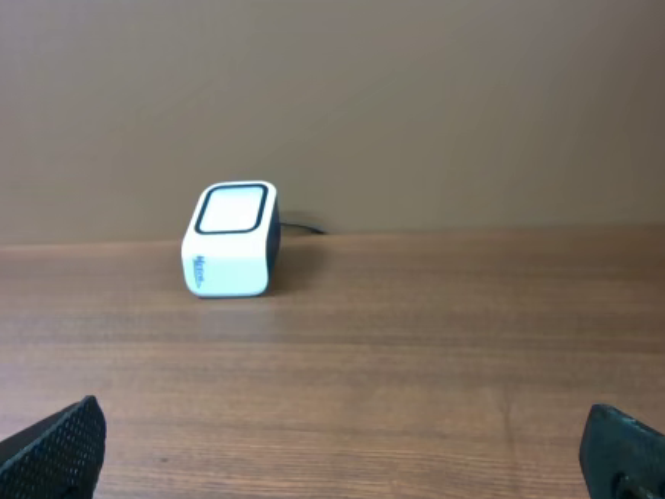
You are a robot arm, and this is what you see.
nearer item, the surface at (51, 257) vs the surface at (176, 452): the surface at (176, 452)
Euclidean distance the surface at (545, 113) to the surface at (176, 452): 49.4 cm
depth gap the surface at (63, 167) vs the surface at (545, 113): 10.6 cm
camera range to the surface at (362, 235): 62.7 cm
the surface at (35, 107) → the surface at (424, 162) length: 48.5 cm
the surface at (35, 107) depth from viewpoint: 61.7 cm
